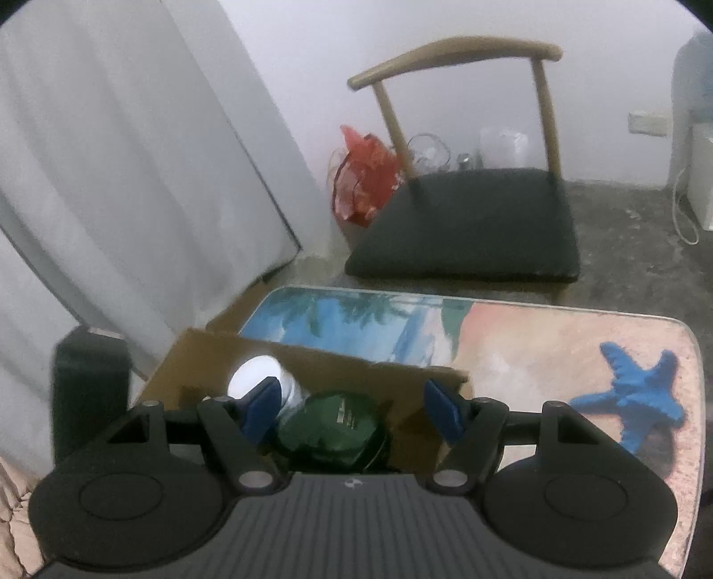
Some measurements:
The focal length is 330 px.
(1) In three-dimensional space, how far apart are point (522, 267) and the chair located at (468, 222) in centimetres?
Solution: 15.3
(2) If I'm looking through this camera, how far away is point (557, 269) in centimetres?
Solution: 39.0
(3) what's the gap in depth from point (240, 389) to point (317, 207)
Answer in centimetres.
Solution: 99.9
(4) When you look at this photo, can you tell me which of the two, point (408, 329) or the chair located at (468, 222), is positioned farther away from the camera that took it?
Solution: chair located at (468, 222)
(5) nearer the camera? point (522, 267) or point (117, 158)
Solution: point (522, 267)
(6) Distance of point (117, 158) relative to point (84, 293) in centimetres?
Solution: 46.5
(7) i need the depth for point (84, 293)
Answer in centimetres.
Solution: 77.8
